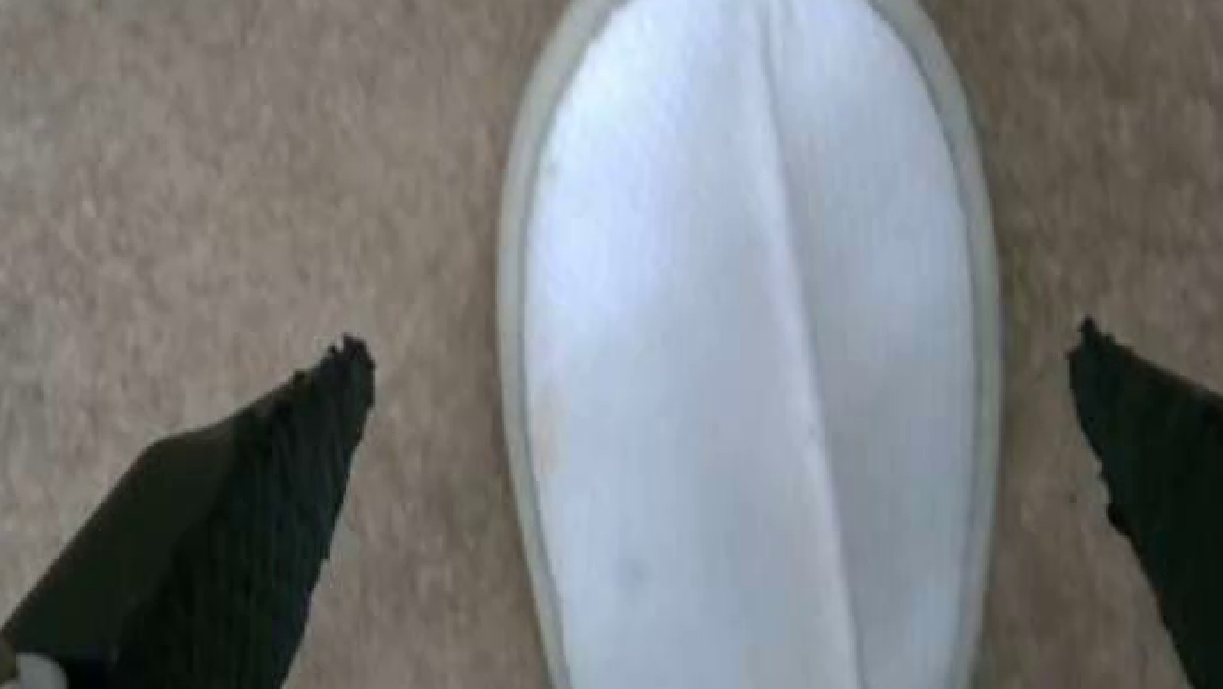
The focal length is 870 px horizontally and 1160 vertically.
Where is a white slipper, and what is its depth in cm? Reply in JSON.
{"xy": [753, 444], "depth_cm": 17.3}
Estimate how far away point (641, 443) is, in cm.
18.4
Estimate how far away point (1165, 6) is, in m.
0.196
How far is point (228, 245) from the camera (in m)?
0.209
